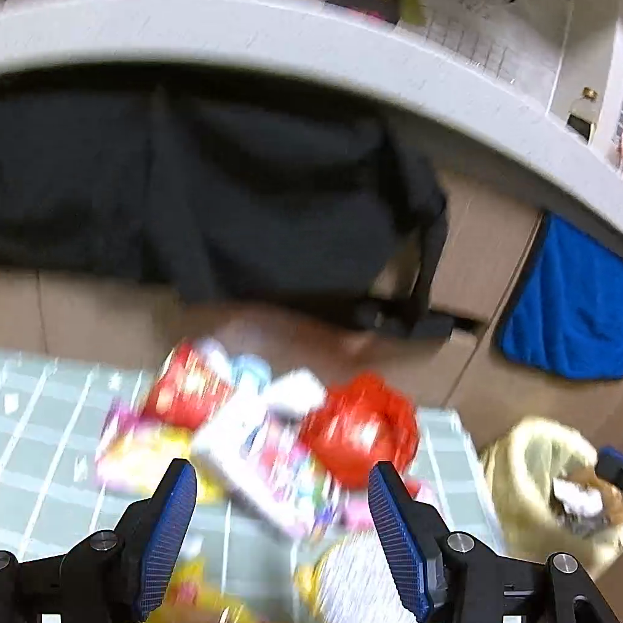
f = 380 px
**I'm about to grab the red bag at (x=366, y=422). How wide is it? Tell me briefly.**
Around 8.9 cm, I'd say.

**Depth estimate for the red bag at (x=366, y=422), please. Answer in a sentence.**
I'd say 27.9 cm.

